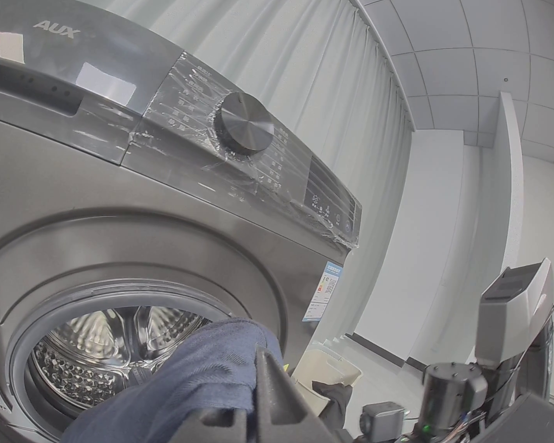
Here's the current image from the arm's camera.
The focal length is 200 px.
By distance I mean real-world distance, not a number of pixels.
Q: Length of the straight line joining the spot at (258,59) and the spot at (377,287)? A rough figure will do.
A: around 2379 mm
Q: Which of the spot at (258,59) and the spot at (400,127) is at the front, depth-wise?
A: the spot at (258,59)
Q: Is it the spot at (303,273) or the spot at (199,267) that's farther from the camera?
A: the spot at (303,273)
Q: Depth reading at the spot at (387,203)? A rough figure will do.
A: around 1993 mm
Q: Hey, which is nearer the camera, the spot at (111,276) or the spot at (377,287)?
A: the spot at (111,276)
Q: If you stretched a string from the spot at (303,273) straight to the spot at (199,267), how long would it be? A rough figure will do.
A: around 156 mm
